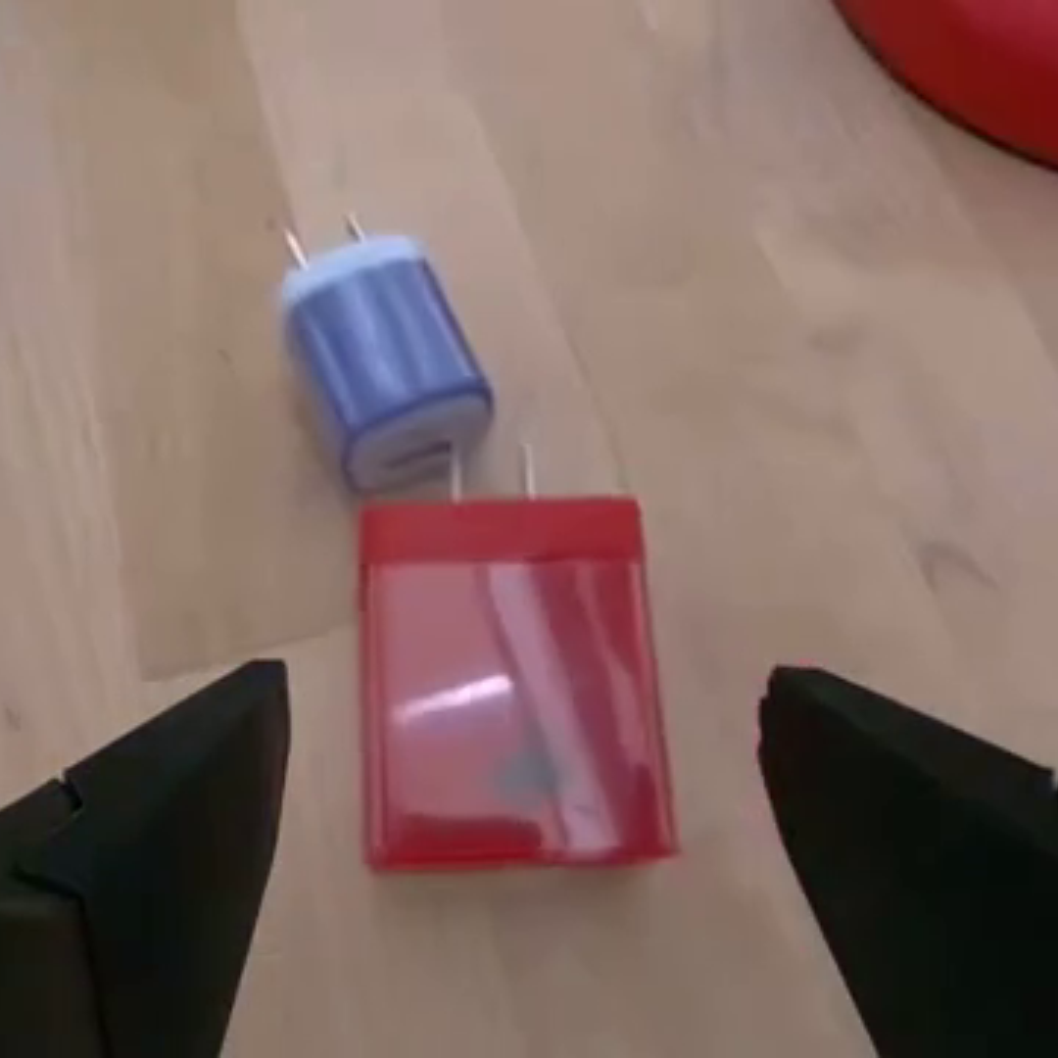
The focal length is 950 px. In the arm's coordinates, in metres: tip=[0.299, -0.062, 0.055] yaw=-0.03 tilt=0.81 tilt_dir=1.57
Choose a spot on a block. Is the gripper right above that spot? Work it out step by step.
Block: at (515, 715)
Going straight down, the gripper lands at: (510, 746)
Error right in the image ~ 0.001 m
Error up in the image ~ 0.005 m
Image right, in the arm's axes = (cos(yaw), sin(yaw)) = (cos(-0.03), sin(-0.03)) = (1.000, -0.030)
Image up, in the arm's axes = (-sin(yaw), cos(yaw)) = (0.030, 1.000)
Move = error right * image right + error up * image up = 0.001 * (1.000, -0.030) + 0.005 * (0.030, 1.000) = (0.001, 0.005) m
New position = tip + move = (0.299, -0.062) + (0.001, 0.005) = (0.300, -0.057) m
Length of the move = sqrt(0.001**2 + 0.005**2) = 0.005 m
Lined up (within 0.02 m)? 0.005 < 0.02, so yes
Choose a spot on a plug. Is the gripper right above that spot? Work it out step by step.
Plug: at (386, 365)
Going straight down, the gripper lands at: (510, 746)
Error right in the image ~ -0.018 m
Error up in the image ~ 0.062 m
Image right, in the arm's axes = (cos(yaw), sin(yaw)) = (cos(-0.03), sin(-0.03)) = (1.000, -0.030)
Image up, in the arm's axes = (-sin(yaw), cos(yaw)) = (0.030, 1.000)
Move = error right * image right + error up * image up = -0.018 * (1.000, -0.030) + 0.062 * (0.030, 1.000) = (-0.016, 0.063) m
New position = tip + move = (0.299, -0.062) + (-0.016, 0.063) = (0.283, 0.001) m
Length of the move = sqrt((-0.016)**2 + 0.063**2) = 0.065 m
Lined up (within 0.02 m)? 0.065 >= 0.02, so no
